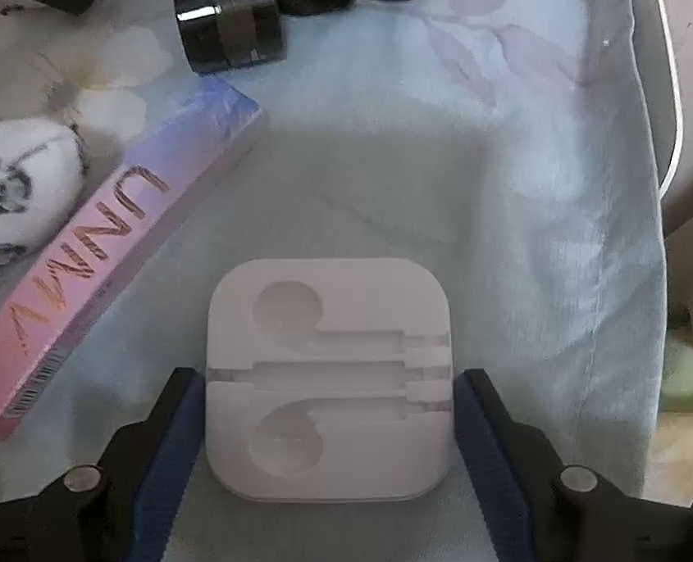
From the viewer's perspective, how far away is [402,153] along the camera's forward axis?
0.499 feet

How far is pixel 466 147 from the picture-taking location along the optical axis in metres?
0.154

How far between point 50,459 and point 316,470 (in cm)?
7.7

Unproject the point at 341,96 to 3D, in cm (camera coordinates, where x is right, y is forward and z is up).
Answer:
(-0.1, 15.8, 6.0)

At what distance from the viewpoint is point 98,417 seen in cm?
12.6

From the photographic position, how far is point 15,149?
0.120 meters

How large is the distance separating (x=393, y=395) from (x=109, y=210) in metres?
0.094

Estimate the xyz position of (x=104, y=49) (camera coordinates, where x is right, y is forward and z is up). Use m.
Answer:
(-0.092, 0.162, 0.087)

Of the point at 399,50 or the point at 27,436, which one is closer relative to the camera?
the point at 27,436

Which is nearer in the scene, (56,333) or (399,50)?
(56,333)

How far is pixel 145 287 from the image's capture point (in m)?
0.138

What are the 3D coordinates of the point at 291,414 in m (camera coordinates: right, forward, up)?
(-0.013, 0.119, -0.033)

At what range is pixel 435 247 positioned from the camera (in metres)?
0.144

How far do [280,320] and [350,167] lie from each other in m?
0.053

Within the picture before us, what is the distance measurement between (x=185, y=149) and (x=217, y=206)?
0.064 ft

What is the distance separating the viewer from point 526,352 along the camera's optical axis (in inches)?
5.34

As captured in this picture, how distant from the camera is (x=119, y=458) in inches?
3.13

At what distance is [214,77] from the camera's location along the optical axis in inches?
5.83

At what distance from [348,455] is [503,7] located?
17.3 centimetres

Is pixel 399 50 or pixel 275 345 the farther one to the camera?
pixel 399 50

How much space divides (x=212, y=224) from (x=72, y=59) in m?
0.096
